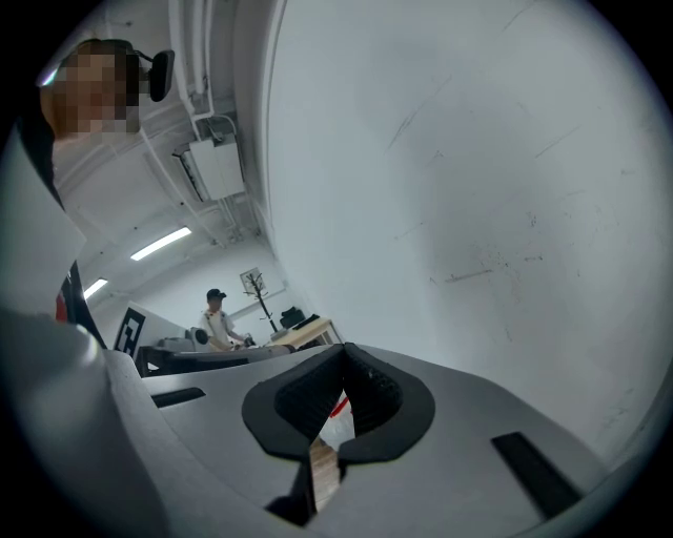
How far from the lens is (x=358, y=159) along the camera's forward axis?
0.332 m

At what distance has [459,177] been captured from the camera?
0.182 m

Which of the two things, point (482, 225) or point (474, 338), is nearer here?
point (482, 225)

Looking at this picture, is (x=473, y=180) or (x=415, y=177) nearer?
(x=473, y=180)

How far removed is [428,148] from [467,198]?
99 millimetres

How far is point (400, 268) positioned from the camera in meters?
0.376

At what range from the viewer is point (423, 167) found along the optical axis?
0.222m

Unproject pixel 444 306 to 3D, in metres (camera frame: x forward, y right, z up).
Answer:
(0.301, 0.228, -0.085)

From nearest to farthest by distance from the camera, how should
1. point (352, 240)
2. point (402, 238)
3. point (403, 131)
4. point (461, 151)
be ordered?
point (461, 151), point (403, 131), point (402, 238), point (352, 240)

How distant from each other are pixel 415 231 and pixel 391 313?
0.290m

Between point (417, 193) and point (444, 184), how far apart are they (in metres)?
0.053

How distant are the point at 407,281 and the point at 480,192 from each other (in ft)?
0.815

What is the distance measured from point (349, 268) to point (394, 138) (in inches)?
17.37

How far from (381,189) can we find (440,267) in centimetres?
20.4

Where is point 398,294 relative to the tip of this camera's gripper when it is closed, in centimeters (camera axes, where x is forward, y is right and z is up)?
(31.7, 17.3, -2.5)

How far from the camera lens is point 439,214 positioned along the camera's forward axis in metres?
0.238

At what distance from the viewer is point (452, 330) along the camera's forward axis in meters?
0.300

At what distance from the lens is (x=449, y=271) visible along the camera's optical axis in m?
0.262

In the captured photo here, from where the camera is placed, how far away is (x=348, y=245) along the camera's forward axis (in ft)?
1.753

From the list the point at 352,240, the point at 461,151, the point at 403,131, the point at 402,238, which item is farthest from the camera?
the point at 352,240

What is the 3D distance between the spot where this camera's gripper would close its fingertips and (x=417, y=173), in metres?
0.288

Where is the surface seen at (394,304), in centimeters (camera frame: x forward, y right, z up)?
(45.0, 16.7, -11.1)

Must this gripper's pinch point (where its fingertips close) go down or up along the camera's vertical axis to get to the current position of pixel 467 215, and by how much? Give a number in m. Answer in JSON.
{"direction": "up", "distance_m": 0.131}

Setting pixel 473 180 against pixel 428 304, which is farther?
pixel 428 304

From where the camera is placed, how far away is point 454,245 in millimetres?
235

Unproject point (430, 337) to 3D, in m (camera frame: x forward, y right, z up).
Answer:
(0.370, 0.246, -0.190)
